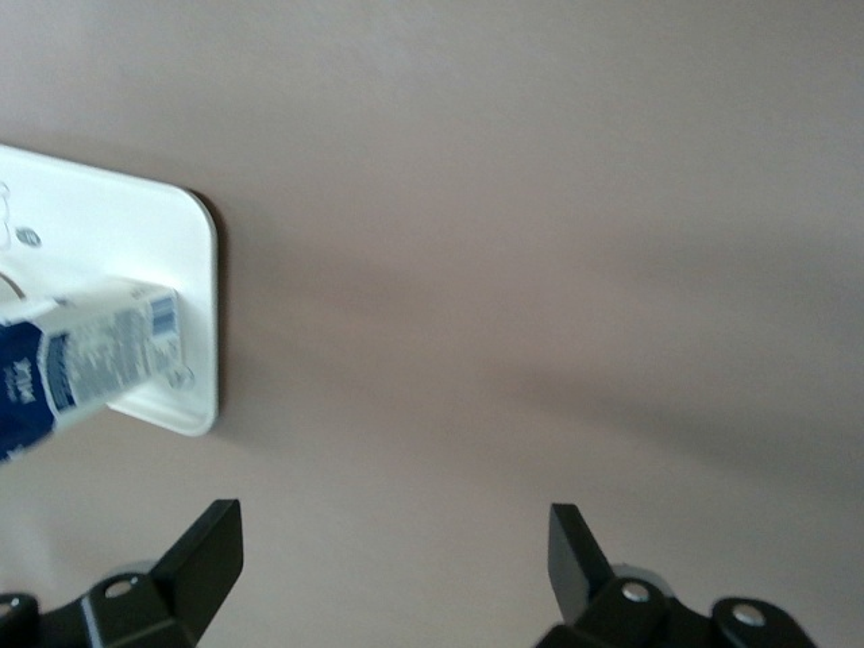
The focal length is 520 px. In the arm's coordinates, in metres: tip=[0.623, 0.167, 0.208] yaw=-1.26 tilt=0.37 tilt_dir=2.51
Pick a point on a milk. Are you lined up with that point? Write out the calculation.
Milk: at (81, 367)
Spot straight below the gripper: (508, 319)
Gap right in the picture ≈ -0.286 m
Gap up in the picture ≈ -0.035 m
Picture right, in the arm's axes = (cos(yaw), sin(yaw)) = (cos(-1.26), sin(-1.26)) = (0.306, -0.952)
Picture up, in the arm's axes = (-sin(yaw), cos(yaw)) = (0.952, 0.306)
Move = gap right × picture right + gap up × picture up = -0.286 × (0.306, -0.952) + (-0.035) × (0.952, 0.306) = (-0.121, 0.262) m
Goal = tip + move = (0.623, 0.167) + (-0.121, 0.262) = (0.502, 0.429) m
Distance to move = √((-0.121)² + 0.262²) = 0.289 m
Lined up (within 0.02 m)? 0.289 ≥ 0.02, so no
